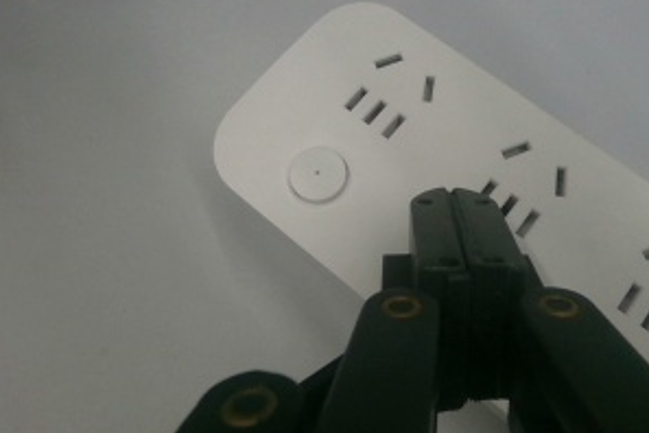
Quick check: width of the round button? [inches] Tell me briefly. Roughly 0.6 inches.
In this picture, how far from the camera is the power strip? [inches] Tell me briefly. About 4.7 inches from the camera.
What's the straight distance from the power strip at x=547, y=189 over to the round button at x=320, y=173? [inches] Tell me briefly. roughly 2.3 inches
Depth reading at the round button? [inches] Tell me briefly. 4.7 inches or so.
